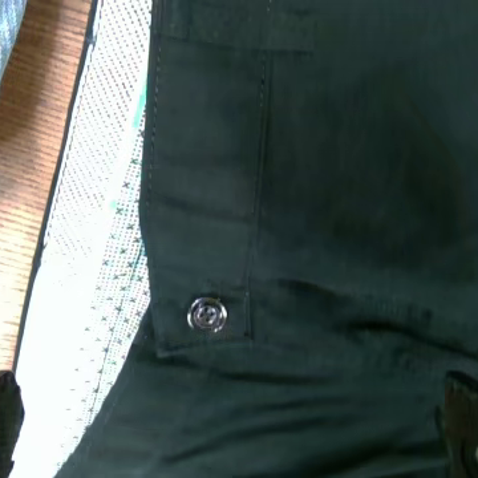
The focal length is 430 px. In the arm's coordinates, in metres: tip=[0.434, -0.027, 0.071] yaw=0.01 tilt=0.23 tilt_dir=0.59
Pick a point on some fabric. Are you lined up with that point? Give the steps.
Fabric: at (398, 193)
Spot straight below the gripper: (192, 264)
Error right in the image ≈ 0.085 m
Error up in the image ≈ 0.025 m
Image right, in the arm's axes = (cos(yaw), sin(yaw)) = (cos(0.01), sin(0.01)) = (1.000, 0.010)
Image up, in the arm's axes = (-sin(yaw), cos(yaw)) = (-0.010, 1.000)
Move = error right · image right + error up · image up = 0.085 · (1.000, 0.010) + 0.025 · (-0.010, 1.000) = (0.085, 0.026) m
New position = tip + move = (0.434, -0.027) + (0.085, 0.026) = (0.519, -0.001) m
Distance to move = √(0.085² + 0.026²) = 0.089 m
Lined up (within 0.02 m)? 0.089 ≥ 0.02, so no
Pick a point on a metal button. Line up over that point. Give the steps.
Metal button: at (207, 312)
Spot straight below the gripper: (192, 264)
Error right in the image ≈ 0.006 m
Error up in the image ≈ -0.020 m
Image right, in the arm's axes = (cos(yaw), sin(yaw)) = (cos(0.01), sin(0.01)) = (1.000, 0.010)
Image up, in the arm's axes = (-sin(yaw), cos(yaw)) = (-0.010, 1.000)
Move = error right · image right + error up · image up = 0.006 · (1.000, 0.010) + (-0.020) · (-0.010, 1.000) = (0.006, -0.020) m
New position = tip + move = (0.434, -0.027) + (0.006, -0.020) = (0.440, -0.047) m
Distance to move = √(0.006² + (-0.020)²) = 0.021 m
Lined up to begin with (within 0.02 m)? 0.021 ≥ 0.02, so no
